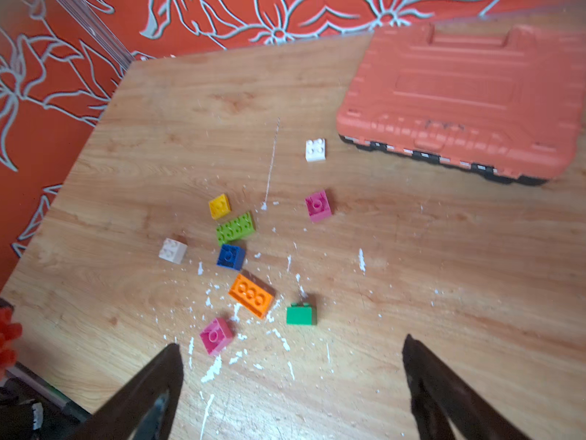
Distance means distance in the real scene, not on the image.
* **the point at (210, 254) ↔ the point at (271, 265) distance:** 11 cm
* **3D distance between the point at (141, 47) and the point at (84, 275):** 61 cm
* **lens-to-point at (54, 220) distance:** 57 cm
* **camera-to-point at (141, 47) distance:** 70 cm
